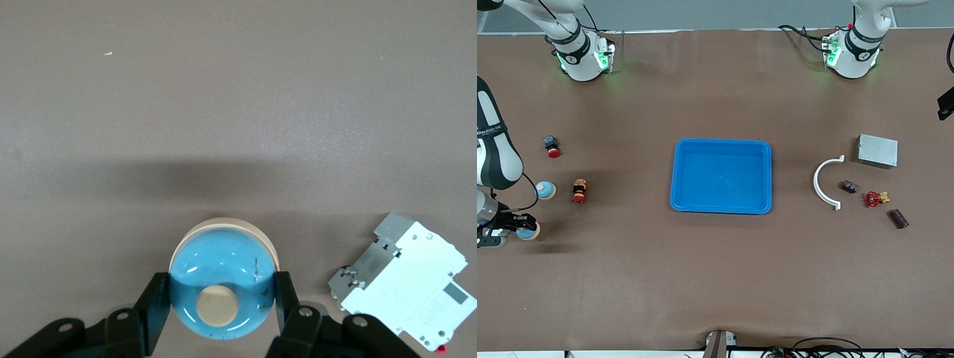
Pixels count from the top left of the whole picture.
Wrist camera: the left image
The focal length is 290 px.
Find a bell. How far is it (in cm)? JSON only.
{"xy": [224, 286], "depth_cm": 13.3}
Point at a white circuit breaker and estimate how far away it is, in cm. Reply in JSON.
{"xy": [403, 286], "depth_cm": 18.3}
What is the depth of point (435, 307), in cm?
18.2
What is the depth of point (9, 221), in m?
0.230
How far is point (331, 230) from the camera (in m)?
0.217
